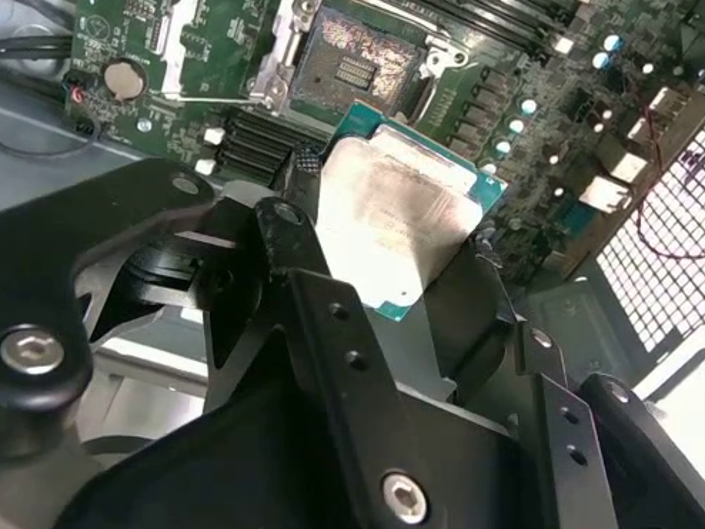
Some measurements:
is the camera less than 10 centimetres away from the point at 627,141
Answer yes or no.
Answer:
No
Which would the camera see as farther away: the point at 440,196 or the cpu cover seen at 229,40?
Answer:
The cpu cover seen at 229,40
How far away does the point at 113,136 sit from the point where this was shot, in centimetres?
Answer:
32.2 centimetres
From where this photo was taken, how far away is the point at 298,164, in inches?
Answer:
5.4 inches
